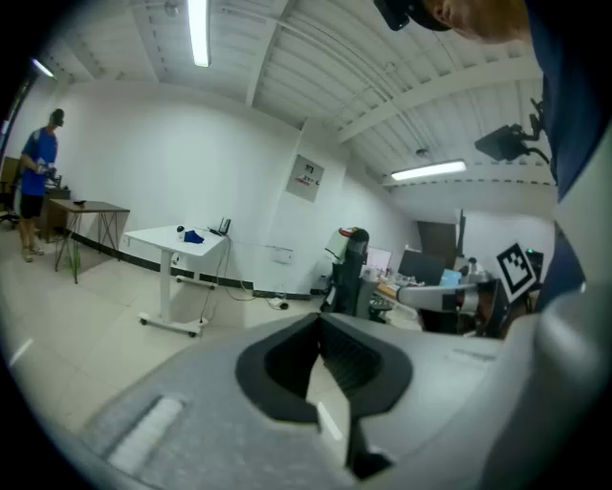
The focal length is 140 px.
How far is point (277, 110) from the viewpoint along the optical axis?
1.750 m

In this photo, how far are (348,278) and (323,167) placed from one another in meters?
1.682

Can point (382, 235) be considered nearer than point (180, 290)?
No

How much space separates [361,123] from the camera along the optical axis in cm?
158.4

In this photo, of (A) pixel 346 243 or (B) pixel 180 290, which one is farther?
(B) pixel 180 290

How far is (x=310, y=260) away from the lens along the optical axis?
213.5cm

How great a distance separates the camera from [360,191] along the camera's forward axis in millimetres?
2567

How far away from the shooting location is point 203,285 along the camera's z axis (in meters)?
1.576

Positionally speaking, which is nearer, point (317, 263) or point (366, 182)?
point (317, 263)

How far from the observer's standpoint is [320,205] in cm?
208.9

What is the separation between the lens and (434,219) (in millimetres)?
3329

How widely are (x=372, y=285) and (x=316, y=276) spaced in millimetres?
1225

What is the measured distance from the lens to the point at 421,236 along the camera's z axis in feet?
12.446

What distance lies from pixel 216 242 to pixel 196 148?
4.742 feet

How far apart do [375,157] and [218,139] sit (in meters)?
2.604

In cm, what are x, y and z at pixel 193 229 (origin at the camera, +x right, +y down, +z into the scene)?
(-141.4, -17.3, 146.5)

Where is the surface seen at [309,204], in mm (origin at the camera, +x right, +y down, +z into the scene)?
(-14, -558, 2008)

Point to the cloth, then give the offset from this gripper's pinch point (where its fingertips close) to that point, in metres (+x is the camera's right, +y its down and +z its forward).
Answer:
(194, 236), offset (-0.896, -0.104, 0.823)
